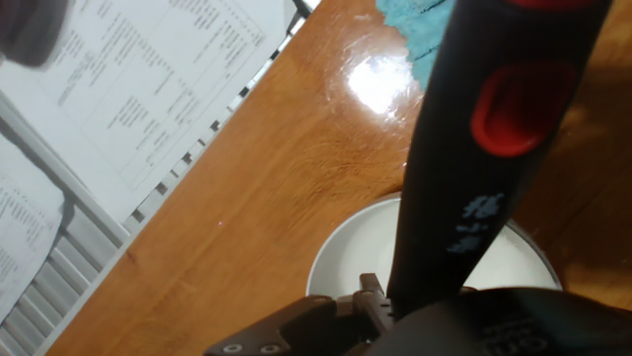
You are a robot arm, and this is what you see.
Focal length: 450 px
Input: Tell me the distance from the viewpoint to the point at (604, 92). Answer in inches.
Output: 12.9 inches
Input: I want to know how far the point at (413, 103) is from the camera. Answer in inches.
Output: 14.5 inches
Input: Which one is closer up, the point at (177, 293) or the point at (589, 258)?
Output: the point at (589, 258)
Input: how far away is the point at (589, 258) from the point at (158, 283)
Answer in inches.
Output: 16.2 inches
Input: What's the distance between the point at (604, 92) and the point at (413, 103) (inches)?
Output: 5.4 inches
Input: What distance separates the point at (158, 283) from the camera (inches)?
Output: 19.1 inches
